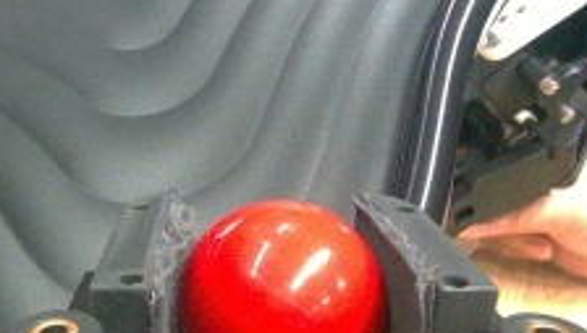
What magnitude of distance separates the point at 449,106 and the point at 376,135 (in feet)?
0.071

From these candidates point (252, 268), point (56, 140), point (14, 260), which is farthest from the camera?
point (56, 140)

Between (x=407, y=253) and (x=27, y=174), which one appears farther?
(x=27, y=174)

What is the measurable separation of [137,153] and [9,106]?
1.81 inches

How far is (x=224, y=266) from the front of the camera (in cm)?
8.1

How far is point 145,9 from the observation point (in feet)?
0.654

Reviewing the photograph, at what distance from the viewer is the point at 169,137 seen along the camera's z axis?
16.8 centimetres

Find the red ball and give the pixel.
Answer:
[284,302]

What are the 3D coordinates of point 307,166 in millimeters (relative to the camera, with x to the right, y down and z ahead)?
(4, 0, 166)

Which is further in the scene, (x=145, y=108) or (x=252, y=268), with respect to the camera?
(x=145, y=108)

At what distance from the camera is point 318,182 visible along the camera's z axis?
16.3 cm

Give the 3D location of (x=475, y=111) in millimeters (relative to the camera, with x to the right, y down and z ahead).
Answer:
(78, -23, 264)

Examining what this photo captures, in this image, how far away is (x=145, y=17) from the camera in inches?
7.76

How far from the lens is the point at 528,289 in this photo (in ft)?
1.114

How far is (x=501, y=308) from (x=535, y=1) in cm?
16.6

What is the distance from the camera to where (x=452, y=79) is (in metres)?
0.174

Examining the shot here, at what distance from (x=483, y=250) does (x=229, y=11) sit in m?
0.225

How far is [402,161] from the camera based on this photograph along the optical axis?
16.6 cm
